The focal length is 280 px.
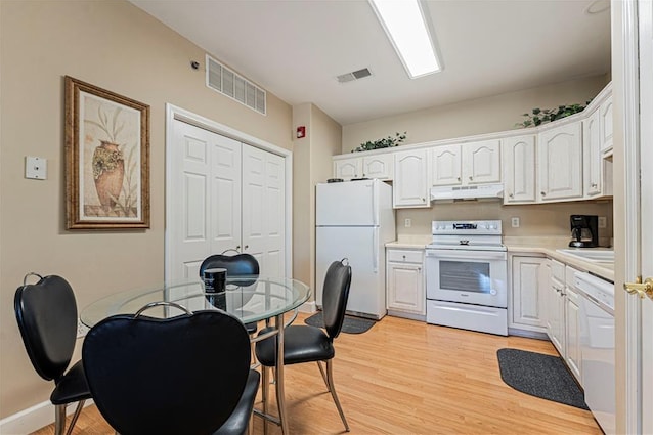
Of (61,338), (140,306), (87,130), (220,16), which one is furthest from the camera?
(220,16)

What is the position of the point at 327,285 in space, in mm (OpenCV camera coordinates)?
(4, 424, 1755)

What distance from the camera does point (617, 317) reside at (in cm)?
117

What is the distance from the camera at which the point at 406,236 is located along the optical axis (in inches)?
153

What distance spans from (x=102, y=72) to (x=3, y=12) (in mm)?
451

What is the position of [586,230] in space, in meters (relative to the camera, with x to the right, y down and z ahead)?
(2.59, 0.13, 2.78)

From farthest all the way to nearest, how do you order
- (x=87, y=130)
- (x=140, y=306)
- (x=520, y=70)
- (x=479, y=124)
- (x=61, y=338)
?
(x=479, y=124)
(x=520, y=70)
(x=87, y=130)
(x=140, y=306)
(x=61, y=338)

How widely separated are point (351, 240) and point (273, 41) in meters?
2.21

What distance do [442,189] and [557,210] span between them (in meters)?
1.21

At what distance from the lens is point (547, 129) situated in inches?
113

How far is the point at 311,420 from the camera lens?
1.65m

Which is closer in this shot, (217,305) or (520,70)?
(217,305)

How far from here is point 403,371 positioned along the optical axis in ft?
7.18

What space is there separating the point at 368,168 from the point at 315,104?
1102 millimetres

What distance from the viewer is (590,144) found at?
2498 millimetres

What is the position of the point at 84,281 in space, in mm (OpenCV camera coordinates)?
(-1501, 400, 1737)

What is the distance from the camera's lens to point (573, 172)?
2.67 metres

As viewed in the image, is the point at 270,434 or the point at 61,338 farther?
the point at 270,434

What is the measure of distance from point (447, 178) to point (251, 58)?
252 centimetres

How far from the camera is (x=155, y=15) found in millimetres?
2119

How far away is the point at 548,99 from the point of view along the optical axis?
10.4ft

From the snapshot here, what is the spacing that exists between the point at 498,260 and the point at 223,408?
9.49 ft

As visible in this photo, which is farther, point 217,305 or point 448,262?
point 448,262
